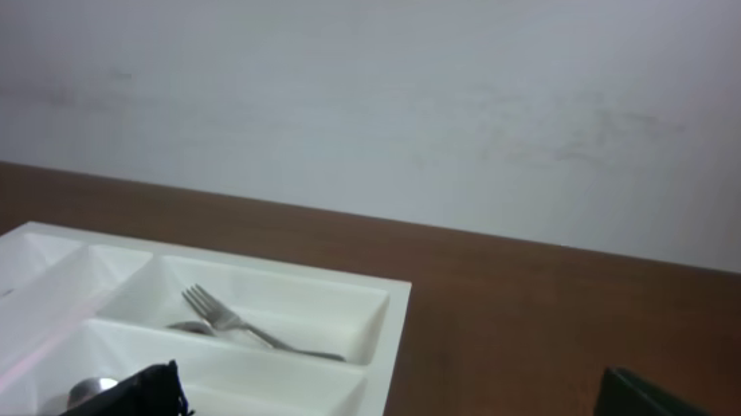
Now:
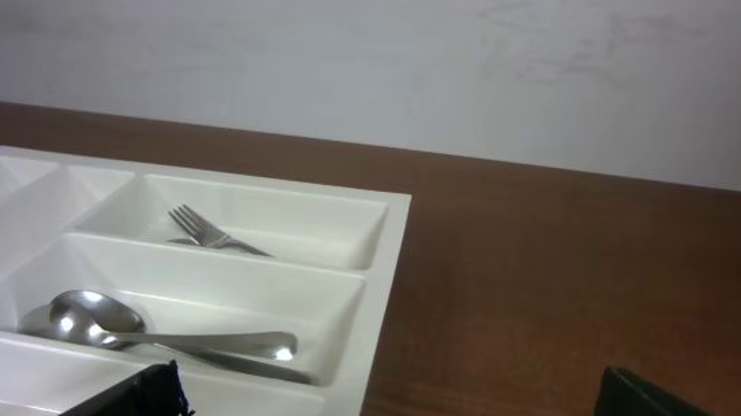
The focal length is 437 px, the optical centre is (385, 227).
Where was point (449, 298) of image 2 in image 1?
[445, 387]
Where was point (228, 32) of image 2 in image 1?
[245, 113]
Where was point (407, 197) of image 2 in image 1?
[407, 285]
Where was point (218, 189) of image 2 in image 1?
[230, 273]
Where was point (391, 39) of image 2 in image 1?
[396, 124]
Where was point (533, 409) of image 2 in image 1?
out of view
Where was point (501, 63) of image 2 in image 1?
[498, 149]
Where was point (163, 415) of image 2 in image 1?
on the gripper
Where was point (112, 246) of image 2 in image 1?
[130, 333]
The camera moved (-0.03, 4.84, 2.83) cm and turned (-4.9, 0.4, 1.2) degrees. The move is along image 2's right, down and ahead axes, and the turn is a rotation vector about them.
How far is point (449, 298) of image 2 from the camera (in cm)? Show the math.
Same point in image 1: (445, 387)
Lens distortion: small
With the camera's turn undone = (445, 387) rotated by (4.9, -0.4, -1.2) degrees = (443, 344)
Disparity in y = 344 - 298 = 46 px
Pixels from centre = 344 - 227 = 117 px
Depth = (focal length × move down - pixels from centre × move ahead) / disparity = (437 × 4.84 - 117 × 2.83) / 46 = (2115.08 - 331.11) / 46 = 1783.97 / 46 = 38.8 cm
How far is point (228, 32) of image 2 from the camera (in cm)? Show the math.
Same point in image 1: (245, 113)
Lens distortion: small
With the camera's turn undone = (245, 113) rotated by (4.9, -0.4, -1.2) degrees = (235, 75)
Disparity in y = 75 - 32 = 43 px
Pixels from centre = 75 - 227 = -152 px
Depth = (focal length × move down - pixels from centre × move ahead) / disparity = (437 × 4.84 - (-152) × 2.83) / 43 = (2115.08 - (-430.16)) / 43 = 2545.24 / 43 = 59.2 cm
